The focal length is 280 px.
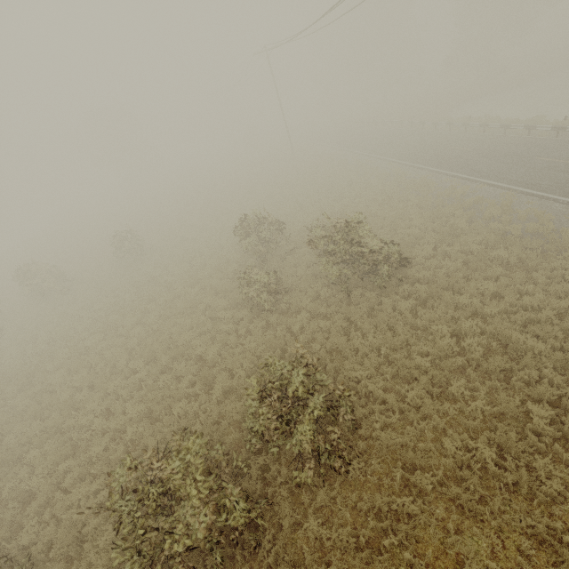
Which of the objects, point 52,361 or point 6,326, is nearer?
point 52,361

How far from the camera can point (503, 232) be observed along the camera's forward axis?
1326 cm

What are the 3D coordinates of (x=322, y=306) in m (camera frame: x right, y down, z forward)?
(1.66, 0.96, 12.52)

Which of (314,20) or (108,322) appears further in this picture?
(314,20)

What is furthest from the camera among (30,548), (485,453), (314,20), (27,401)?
(314,20)

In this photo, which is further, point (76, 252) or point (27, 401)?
point (76, 252)

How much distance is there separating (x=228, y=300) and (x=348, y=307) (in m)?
6.57

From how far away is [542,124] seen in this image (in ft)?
72.0

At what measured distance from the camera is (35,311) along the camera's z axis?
20.5 m

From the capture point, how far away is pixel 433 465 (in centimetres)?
700

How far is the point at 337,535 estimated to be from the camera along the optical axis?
6.00 meters

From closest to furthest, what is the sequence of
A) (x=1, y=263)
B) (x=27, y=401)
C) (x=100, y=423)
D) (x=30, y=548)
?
(x=30, y=548), (x=100, y=423), (x=27, y=401), (x=1, y=263)

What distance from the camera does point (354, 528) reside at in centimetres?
648

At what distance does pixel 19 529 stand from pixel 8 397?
23.8ft

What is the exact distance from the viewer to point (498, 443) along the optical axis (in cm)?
698

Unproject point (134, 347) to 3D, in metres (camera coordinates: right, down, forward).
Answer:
(-7.65, 3.20, 14.52)

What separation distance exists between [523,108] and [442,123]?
356 inches

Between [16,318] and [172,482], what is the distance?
75.0 ft

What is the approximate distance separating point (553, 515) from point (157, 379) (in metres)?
12.3
